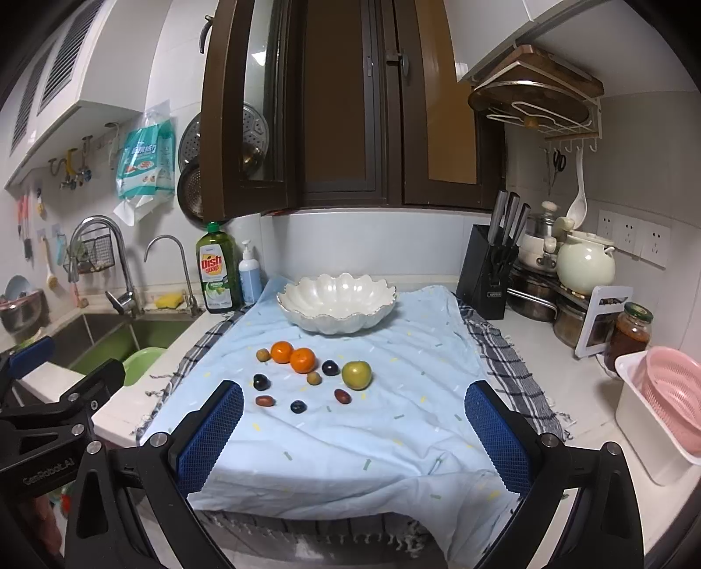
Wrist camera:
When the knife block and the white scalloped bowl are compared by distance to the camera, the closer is the knife block.
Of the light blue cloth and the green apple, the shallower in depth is the light blue cloth.
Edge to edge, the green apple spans two inches.
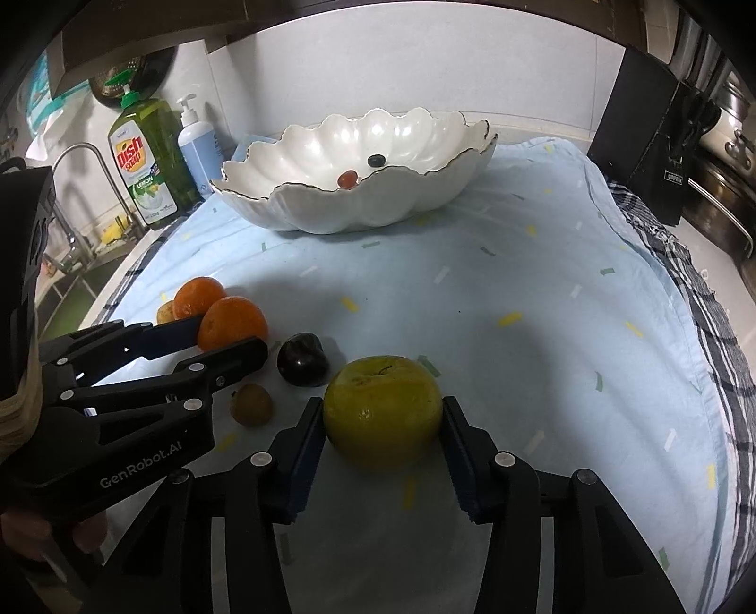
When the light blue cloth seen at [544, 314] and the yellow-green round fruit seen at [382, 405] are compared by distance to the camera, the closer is the yellow-green round fruit.
